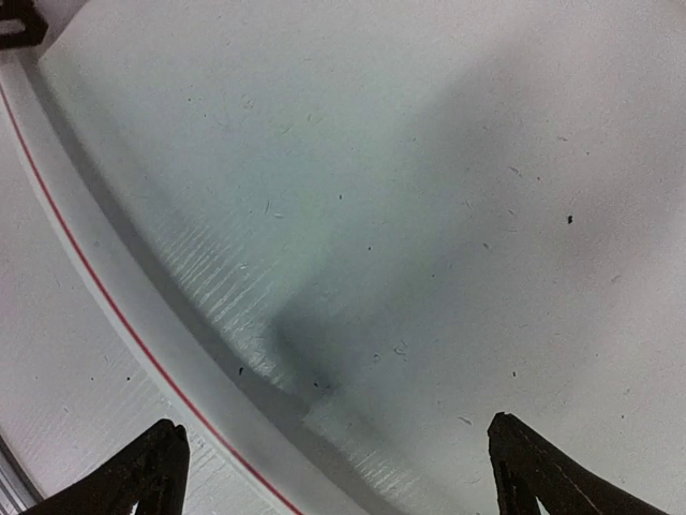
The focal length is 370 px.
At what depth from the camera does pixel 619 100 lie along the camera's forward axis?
0.134 metres

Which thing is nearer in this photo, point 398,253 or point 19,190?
point 398,253

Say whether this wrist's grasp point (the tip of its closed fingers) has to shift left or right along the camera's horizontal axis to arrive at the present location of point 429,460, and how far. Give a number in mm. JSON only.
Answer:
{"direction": "right", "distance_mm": 38}

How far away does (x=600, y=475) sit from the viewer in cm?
12.8

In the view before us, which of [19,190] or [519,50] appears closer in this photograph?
[519,50]

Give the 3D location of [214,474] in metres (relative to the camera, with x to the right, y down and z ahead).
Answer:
(-0.057, 0.103, 0.149)

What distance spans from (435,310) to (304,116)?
97mm

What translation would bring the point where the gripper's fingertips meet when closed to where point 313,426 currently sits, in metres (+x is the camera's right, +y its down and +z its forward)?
(-0.011, 0.020, 0.051)

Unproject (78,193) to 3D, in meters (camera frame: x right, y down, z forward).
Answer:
(-0.137, -0.034, 0.163)

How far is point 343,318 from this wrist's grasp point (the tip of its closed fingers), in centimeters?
5.8

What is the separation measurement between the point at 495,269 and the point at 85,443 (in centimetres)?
23.0

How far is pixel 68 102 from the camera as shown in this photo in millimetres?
168

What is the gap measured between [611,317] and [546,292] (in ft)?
0.125

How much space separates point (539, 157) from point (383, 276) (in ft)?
0.281

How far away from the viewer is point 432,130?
0.144 meters

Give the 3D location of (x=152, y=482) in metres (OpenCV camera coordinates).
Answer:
(-0.048, 0.059, 0.077)

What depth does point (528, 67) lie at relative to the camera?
0.140 meters

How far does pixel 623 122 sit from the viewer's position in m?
0.133

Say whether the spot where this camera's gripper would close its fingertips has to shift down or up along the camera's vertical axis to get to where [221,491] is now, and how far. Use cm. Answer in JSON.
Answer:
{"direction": "down", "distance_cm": 6.2}

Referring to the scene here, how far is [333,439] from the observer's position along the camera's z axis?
14.4 centimetres

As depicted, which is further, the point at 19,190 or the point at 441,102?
the point at 19,190

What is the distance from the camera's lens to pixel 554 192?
0.450ft

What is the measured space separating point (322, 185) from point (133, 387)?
5.20 inches

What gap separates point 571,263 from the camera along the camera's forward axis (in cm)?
13.5

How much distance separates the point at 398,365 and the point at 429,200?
6.7cm
